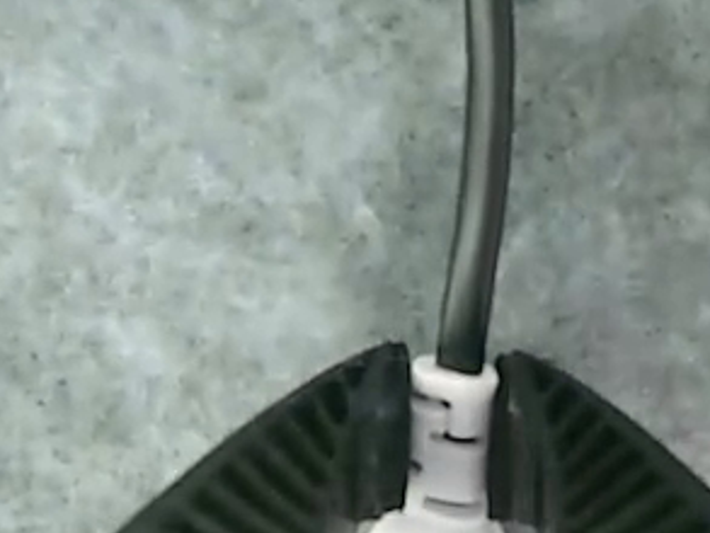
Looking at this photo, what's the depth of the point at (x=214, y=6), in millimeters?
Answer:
125 millimeters.
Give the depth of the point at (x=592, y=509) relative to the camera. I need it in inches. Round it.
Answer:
4 inches.
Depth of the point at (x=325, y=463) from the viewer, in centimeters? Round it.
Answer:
11 centimeters.
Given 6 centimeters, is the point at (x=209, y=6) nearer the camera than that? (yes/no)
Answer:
No.
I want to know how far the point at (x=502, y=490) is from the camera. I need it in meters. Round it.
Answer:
0.11 meters.
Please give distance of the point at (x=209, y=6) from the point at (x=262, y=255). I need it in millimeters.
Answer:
29 millimeters.
